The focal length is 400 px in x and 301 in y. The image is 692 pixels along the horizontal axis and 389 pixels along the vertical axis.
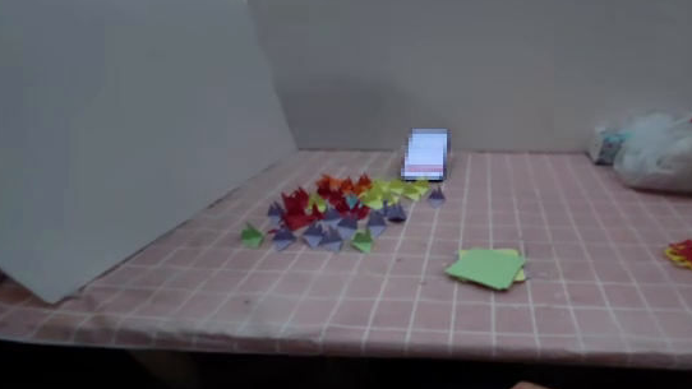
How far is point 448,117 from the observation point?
87.7 cm

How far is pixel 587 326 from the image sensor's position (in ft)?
1.03

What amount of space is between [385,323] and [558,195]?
41.6 centimetres

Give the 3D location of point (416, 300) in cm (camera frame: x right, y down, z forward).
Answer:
(7.2, 14.6, 39.5)

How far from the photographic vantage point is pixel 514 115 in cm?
83.9

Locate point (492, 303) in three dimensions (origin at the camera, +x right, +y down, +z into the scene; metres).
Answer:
(0.147, 0.146, 0.368)

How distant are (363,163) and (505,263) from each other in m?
0.47

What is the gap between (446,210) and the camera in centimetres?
59.1

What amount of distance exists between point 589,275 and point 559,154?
0.48 metres

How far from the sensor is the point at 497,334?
0.33m

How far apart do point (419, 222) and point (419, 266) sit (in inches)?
5.04

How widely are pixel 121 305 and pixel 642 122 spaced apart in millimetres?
870

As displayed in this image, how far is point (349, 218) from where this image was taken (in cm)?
56.7

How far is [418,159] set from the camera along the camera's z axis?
0.76 m

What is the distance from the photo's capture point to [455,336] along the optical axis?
33.5 cm

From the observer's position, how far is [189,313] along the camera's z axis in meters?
0.44

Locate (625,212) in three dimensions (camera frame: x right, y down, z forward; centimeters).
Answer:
(41.3, 2.8, 51.4)
